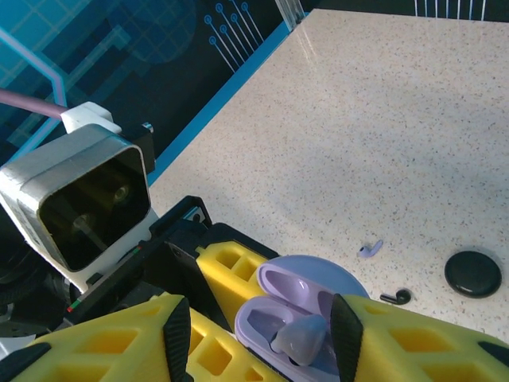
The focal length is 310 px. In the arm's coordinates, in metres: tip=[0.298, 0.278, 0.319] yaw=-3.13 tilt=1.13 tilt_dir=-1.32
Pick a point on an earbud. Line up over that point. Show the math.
Earbud: pixel (299, 338)
Where the gripper would land: (288, 324)
Offset right in the image: about 0.004 m
Offset up in the image: about -0.005 m
Image right, in the arm's axes = (cos(yaw), sin(yaw)) = (cos(-3.13), sin(-3.13)) = (-1.000, -0.012)
Image up, in the arm's axes = (-sin(yaw), cos(yaw)) = (0.012, -1.000)
Move = offset right * image right + offset up * image up = 0.004 * (-1.000, -0.012) + (-0.005) * (0.012, -1.000) = (-0.004, 0.005) m
Goal = tip + move = (0.298, 0.278) + (-0.004, 0.005) = (0.294, 0.283) m
Length of the move = sqrt((-0.004)^2 + 0.005^2) = 0.006 m
Lined up already (within 0.02 m)? 0.006 < 0.02, so yes
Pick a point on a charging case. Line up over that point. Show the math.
Charging case: pixel (301, 284)
Where the gripper would land: (288, 324)
Offset right in the image: about 0.006 m
Offset up in the image: about 0.013 m
Image right, in the arm's axes = (cos(yaw), sin(yaw)) = (cos(-3.13), sin(-3.13)) = (-1.000, -0.012)
Image up, in the arm's axes = (-sin(yaw), cos(yaw)) = (0.012, -1.000)
Move = offset right * image right + offset up * image up = 0.006 * (-1.000, -0.012) + 0.013 * (0.012, -1.000) = (-0.006, -0.013) m
Goal = tip + move = (0.298, 0.278) + (-0.006, -0.013) = (0.292, 0.265) m
Length of the move = sqrt((-0.006)^2 + (-0.013)^2) = 0.014 m
Lined up already (within 0.02 m)? 0.014 < 0.02, so yes
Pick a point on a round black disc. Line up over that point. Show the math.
Round black disc: pixel (472, 274)
Where the gripper would land: (288, 324)
Offset right in the image: about 0.101 m
Offset up in the image: about 0.089 m
Image right, in the arm's axes = (cos(yaw), sin(yaw)) = (cos(-3.13), sin(-3.13)) = (-1.000, -0.012)
Image up, in the arm's axes = (-sin(yaw), cos(yaw)) = (0.012, -1.000)
Move = offset right * image right + offset up * image up = 0.101 * (-1.000, -0.012) + 0.089 * (0.012, -1.000) = (-0.100, -0.090) m
Goal = tip + move = (0.298, 0.278) + (-0.100, -0.090) = (0.198, 0.188) m
Length of the move = sqrt((-0.100)^2 + (-0.090)^2) = 0.135 m
Lined up already (within 0.02 m)? 0.135 >= 0.02, so no
